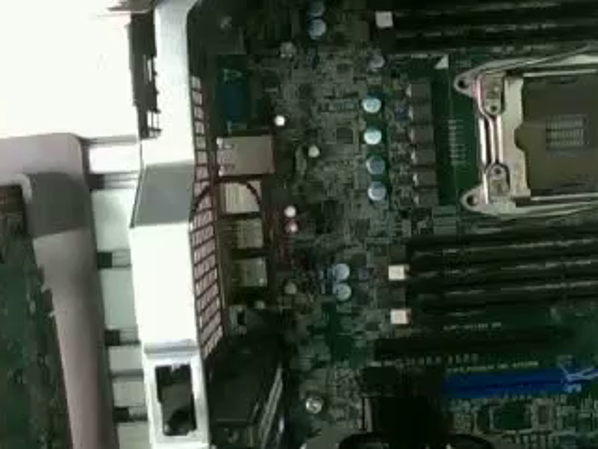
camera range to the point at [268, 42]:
14 in
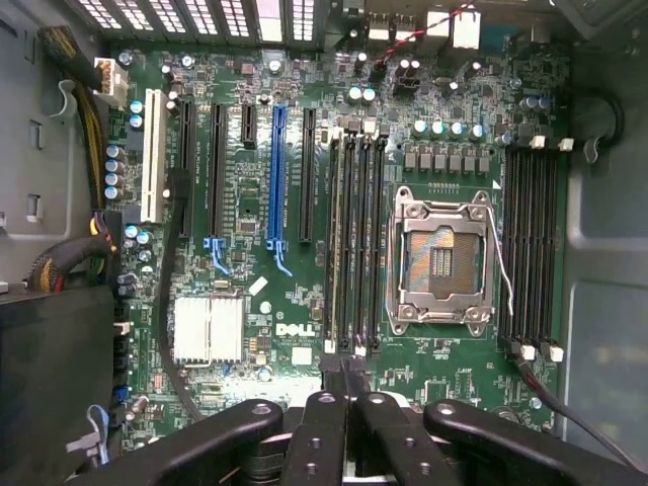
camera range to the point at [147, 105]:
10 in
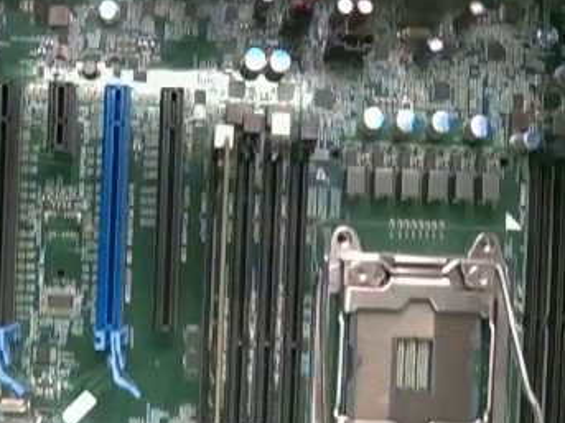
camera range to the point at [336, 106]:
10 in
